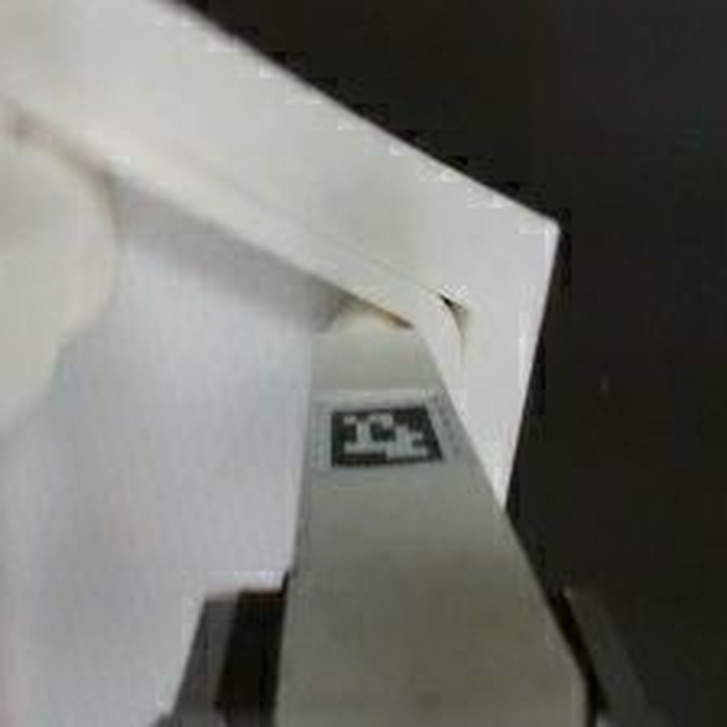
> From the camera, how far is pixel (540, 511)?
Its depth is about 7.6 inches.
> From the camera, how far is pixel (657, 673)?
Its depth is about 8.1 inches.
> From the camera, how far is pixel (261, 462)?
Its depth is about 7.2 inches.
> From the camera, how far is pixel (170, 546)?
Its depth is about 7.3 inches.
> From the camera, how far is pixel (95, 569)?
Its depth is about 7.3 inches.
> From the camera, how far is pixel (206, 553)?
Its depth is about 7.4 inches.
